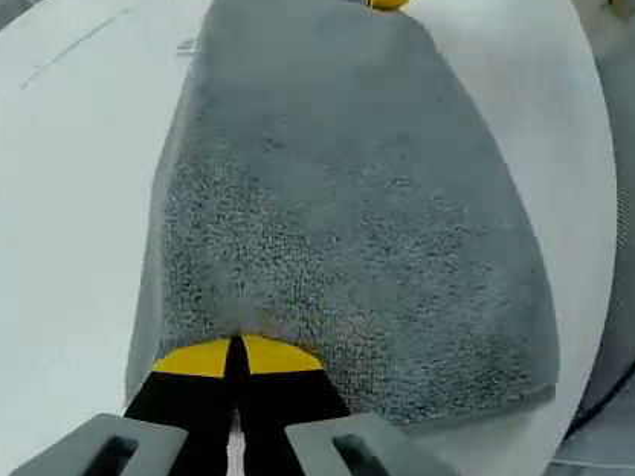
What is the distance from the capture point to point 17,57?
0.934ft

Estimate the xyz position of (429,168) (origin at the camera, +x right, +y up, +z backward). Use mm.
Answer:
(53, 30, -142)

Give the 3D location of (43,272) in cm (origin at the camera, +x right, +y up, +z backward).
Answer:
(-15.5, -2.7, -13.8)

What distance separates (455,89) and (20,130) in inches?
14.46

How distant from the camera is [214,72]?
17.2 cm

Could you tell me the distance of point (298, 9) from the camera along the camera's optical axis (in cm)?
20.8

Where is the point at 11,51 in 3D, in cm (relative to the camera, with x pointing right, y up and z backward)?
(-53.9, 32.7, -30.8)

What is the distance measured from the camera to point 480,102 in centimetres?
18.8

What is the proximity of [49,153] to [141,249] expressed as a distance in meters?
0.138

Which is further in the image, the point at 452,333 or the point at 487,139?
the point at 487,139

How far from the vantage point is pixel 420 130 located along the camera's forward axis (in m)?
0.153

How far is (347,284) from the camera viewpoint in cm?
11.8

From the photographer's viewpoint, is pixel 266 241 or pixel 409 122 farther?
pixel 409 122

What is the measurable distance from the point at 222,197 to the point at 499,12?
371mm

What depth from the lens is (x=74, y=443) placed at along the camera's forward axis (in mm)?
44

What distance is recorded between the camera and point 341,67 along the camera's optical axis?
0.173m

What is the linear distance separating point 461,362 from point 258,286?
82mm

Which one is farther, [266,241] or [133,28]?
[133,28]

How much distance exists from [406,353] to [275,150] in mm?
104

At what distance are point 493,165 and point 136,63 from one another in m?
0.288

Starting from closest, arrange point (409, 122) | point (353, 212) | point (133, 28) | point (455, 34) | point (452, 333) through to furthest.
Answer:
point (452, 333) → point (353, 212) → point (409, 122) → point (455, 34) → point (133, 28)

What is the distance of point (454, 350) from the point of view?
0.351 ft

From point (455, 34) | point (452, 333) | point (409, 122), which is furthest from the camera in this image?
point (455, 34)
